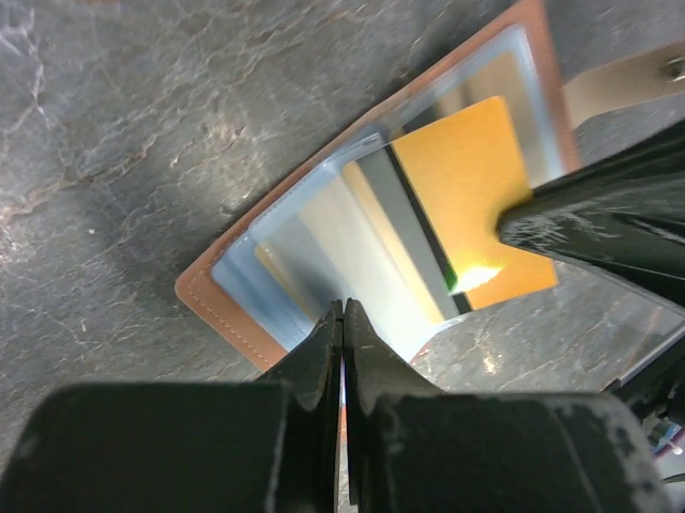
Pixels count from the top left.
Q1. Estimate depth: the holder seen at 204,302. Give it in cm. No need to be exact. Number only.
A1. 14

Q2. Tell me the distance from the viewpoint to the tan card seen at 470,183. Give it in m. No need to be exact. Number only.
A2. 0.14

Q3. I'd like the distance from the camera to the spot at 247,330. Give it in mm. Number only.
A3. 146

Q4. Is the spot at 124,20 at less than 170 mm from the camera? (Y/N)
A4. Y

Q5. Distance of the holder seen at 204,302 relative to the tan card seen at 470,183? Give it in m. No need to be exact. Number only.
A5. 0.10

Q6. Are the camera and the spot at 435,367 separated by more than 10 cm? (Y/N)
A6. Y

